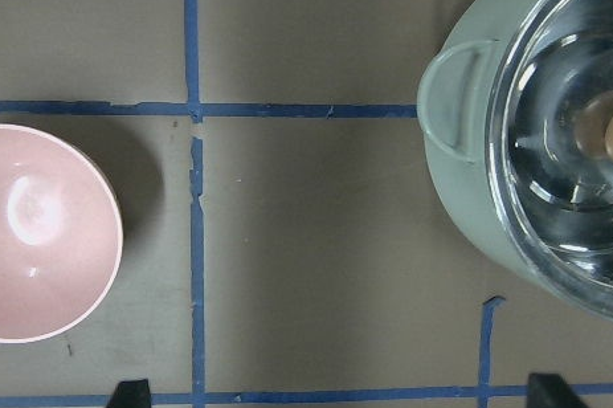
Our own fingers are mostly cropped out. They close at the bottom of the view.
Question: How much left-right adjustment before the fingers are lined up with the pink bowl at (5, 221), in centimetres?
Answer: 23 left

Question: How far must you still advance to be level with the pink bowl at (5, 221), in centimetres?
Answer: 31

